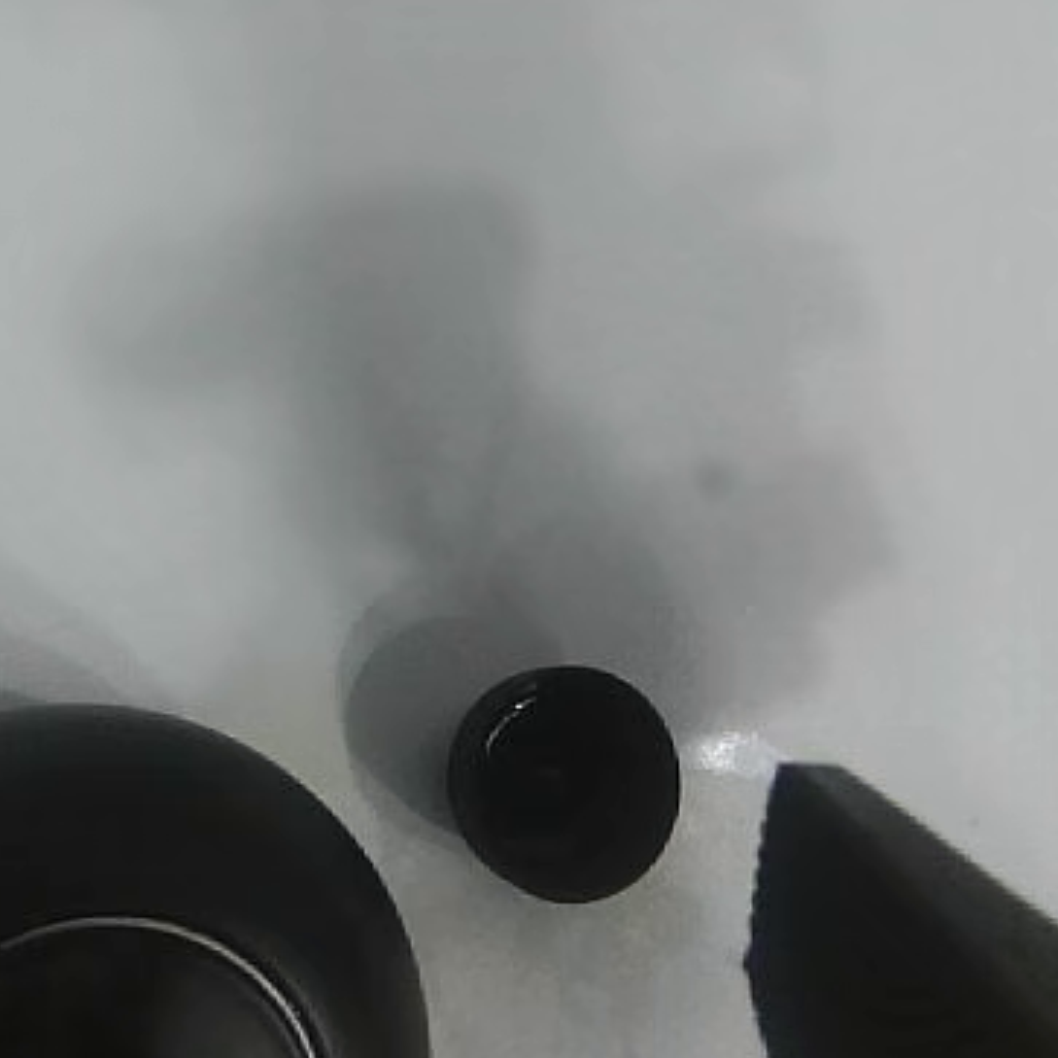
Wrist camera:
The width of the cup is 0.06 meters.
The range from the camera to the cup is 0.35 meters.
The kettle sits 0.24 meters from the camera.
